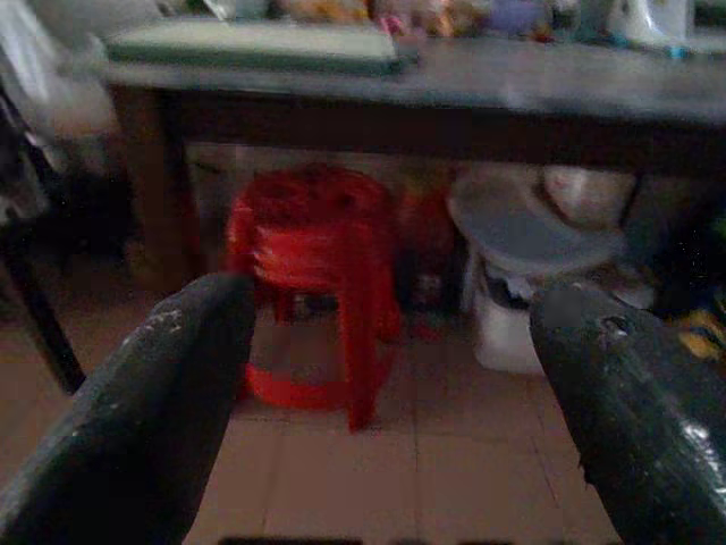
Which sits closer to the camera, the spot at pixel <416, 202> or the spot at pixel <673, 343>, in this frame?
Pretty sure it's the spot at pixel <673, 343>.
Verify: the spot at pixel <137, 203> has smaller depth from the camera than the spot at pixel <42, 324>. (Y/N)
Y.
How far is the spot at pixel <673, 343> to the spot at pixel <137, 203>?
It's about 68.3 cm.
Need depth of the spot at pixel <136, 99> from the camera.
Around 53.8 cm.
How far are the spot at pixel <100, 177> and the spot at pixel <42, 324> from each other?
About 28.8 cm, straight-line.
